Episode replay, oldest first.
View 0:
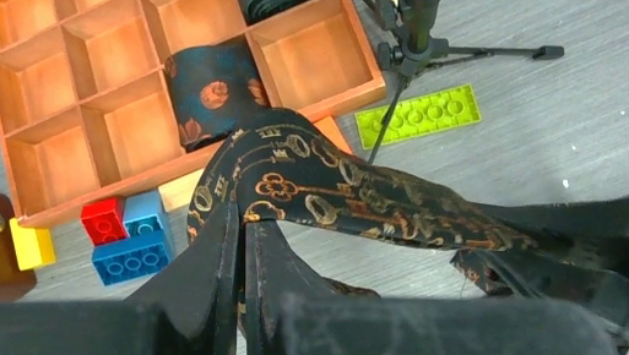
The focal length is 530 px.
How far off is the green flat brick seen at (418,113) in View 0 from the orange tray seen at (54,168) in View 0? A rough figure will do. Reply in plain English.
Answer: Best guess: 35 cm.
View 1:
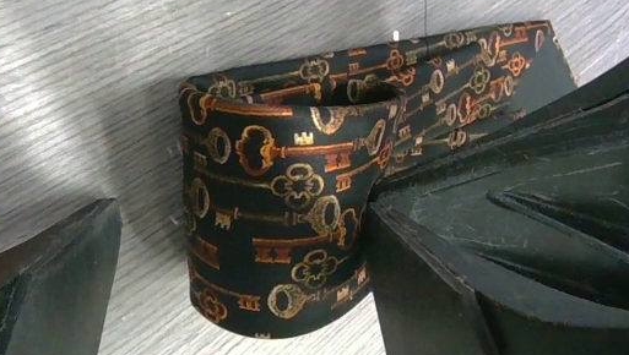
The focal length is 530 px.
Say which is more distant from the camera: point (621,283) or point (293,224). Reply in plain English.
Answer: The more distant is point (621,283).
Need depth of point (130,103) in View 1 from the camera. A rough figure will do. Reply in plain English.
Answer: Point (130,103) in View 1 sits about 15 cm away.
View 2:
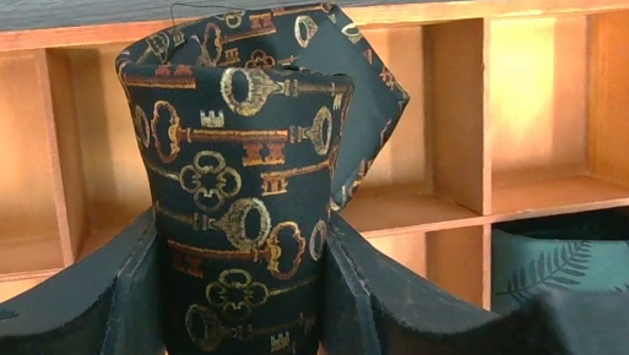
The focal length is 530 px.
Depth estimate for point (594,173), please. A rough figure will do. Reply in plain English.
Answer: It's roughly 29 cm from the lens.
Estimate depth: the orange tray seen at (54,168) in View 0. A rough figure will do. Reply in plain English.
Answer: The camera is 50 cm from the orange tray seen at (54,168) in View 0.
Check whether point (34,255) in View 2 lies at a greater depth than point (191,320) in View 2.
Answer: Yep.
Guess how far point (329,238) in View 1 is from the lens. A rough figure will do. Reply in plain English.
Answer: I'd say 14 cm.
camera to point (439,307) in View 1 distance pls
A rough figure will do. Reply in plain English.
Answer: Approximately 10 cm.
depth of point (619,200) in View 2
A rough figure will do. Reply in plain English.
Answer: Close to 24 cm.
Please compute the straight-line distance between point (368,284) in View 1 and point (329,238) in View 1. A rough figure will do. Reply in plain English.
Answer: I get 3 cm.
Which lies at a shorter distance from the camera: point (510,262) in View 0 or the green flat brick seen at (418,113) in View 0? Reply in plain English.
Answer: Going with point (510,262) in View 0.
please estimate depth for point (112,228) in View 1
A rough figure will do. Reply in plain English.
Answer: About 14 cm from the camera.
